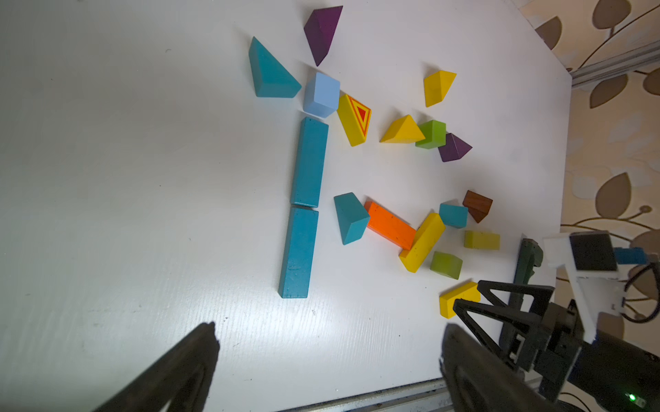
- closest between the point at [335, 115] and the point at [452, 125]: the point at [335, 115]
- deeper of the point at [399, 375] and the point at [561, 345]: the point at [399, 375]
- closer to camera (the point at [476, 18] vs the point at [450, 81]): the point at [450, 81]
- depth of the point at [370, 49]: 30.6 cm
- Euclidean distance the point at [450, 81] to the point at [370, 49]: 13.2 cm
